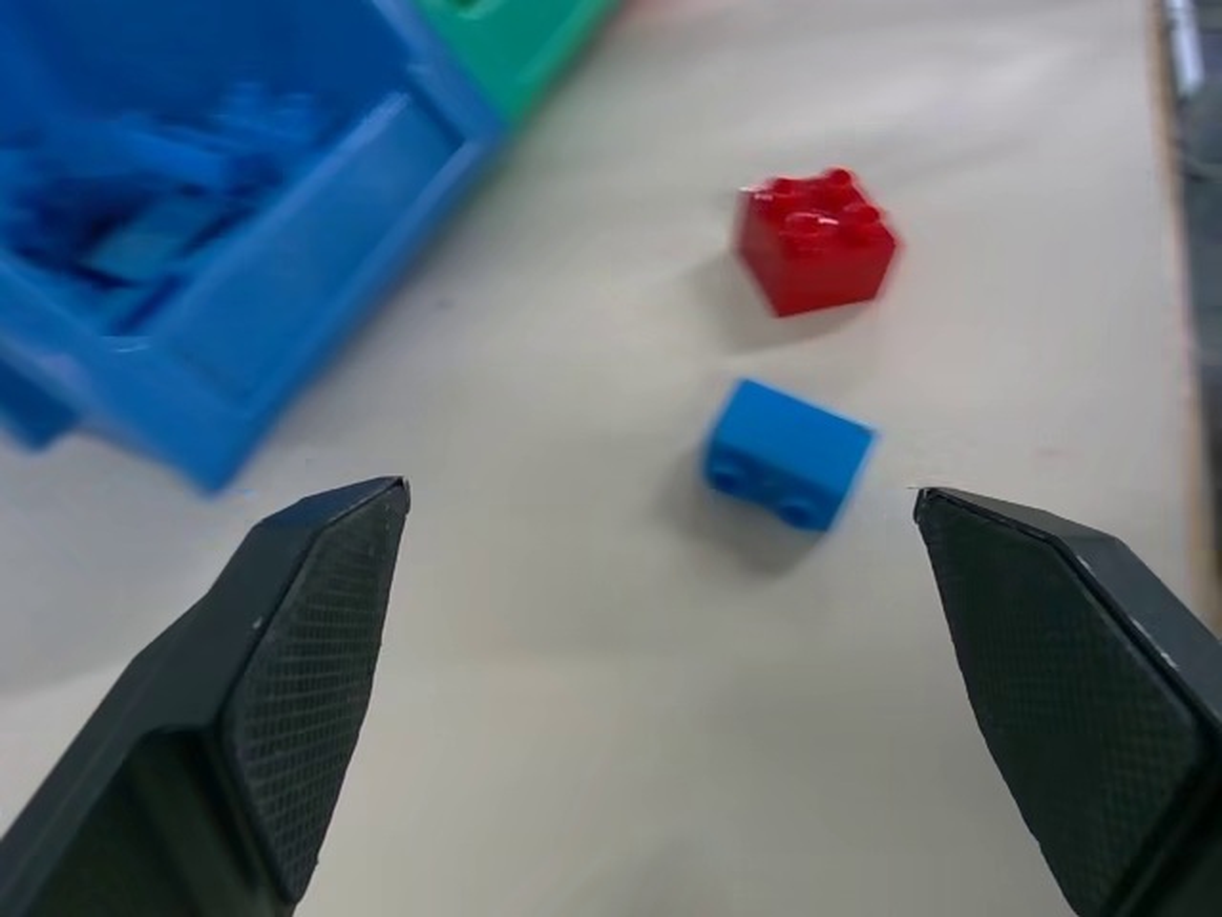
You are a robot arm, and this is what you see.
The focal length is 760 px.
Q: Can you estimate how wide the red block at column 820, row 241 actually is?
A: 4.0 cm
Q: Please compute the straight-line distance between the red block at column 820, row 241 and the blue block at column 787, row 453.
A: 6.4 cm
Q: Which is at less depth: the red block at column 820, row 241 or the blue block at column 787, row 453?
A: the blue block
